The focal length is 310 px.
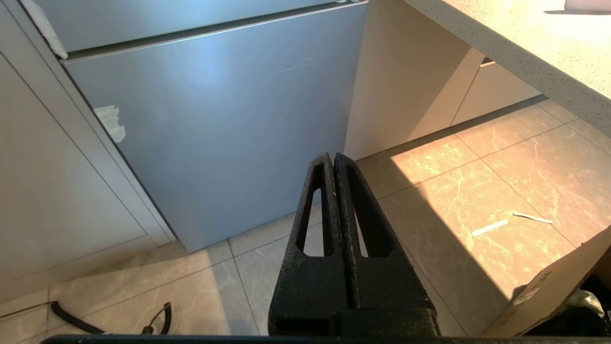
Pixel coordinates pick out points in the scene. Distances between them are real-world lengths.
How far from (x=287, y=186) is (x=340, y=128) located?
27.8 centimetres

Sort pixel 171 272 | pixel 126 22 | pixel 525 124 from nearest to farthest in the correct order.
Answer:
pixel 126 22 → pixel 171 272 → pixel 525 124

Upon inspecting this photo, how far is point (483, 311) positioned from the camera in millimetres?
1049

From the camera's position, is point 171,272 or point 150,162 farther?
point 171,272

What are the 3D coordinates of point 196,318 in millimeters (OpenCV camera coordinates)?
(-373, 489, 1017)

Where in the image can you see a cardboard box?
(549, 286)

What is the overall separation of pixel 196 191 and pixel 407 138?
3.023ft

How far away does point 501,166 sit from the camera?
1.429m

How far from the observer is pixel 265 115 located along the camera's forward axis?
802 millimetres

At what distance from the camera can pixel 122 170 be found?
84.1cm

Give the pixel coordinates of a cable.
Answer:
(167, 317)

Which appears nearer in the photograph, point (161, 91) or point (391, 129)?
point (161, 91)

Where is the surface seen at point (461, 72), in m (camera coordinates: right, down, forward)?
(0.591, -0.385, 1.172)

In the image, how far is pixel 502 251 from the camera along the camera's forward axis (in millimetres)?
1185

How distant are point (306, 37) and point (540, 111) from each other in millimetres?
1592

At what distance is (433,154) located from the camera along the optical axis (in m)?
1.463

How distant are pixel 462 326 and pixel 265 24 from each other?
1094mm

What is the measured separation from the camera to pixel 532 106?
65.96 inches

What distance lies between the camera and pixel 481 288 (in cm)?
109.7
